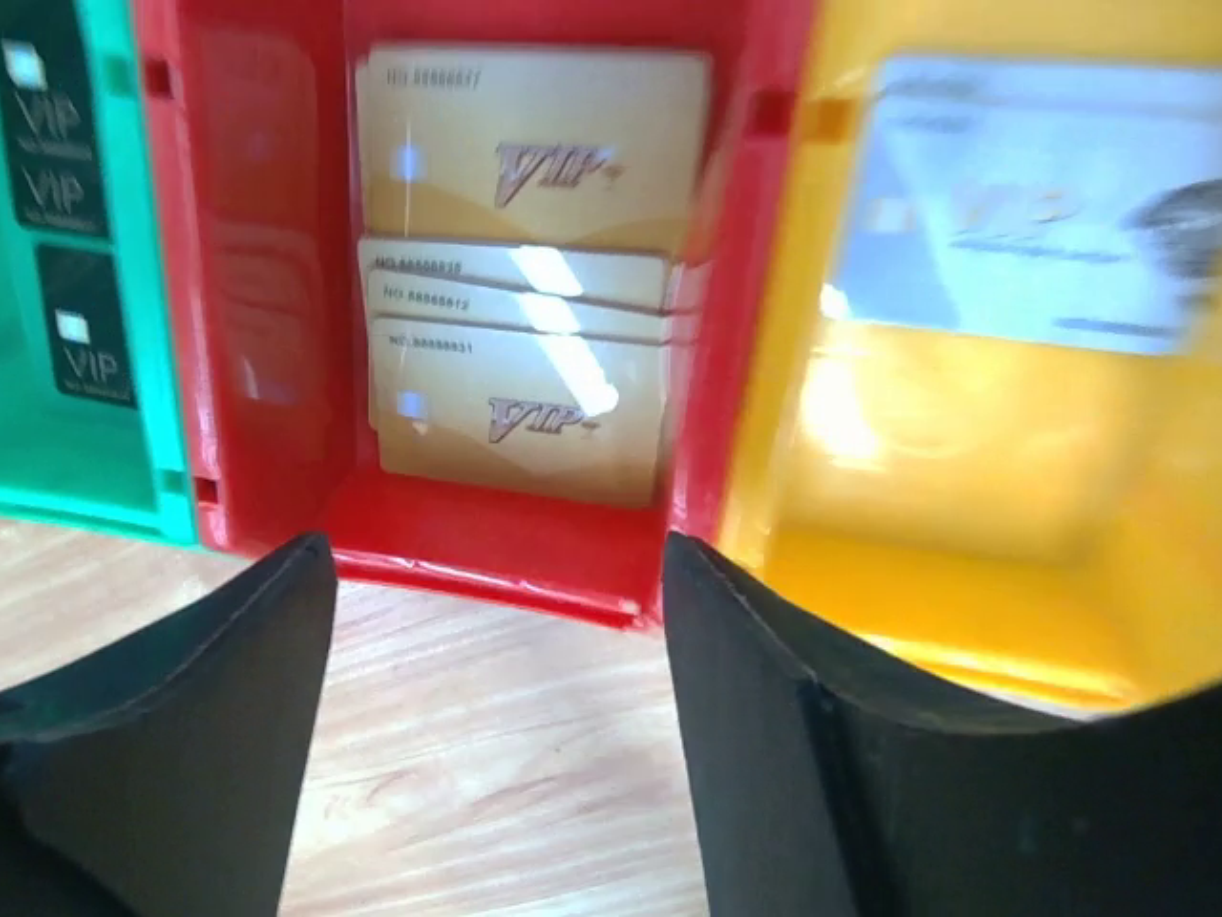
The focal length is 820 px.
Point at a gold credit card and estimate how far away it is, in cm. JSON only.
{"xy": [518, 411], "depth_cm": 24.4}
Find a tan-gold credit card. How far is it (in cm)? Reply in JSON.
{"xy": [529, 144], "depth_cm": 20.9}
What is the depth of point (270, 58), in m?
0.179
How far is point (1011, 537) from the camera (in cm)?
23.3
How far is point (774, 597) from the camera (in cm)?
10.7
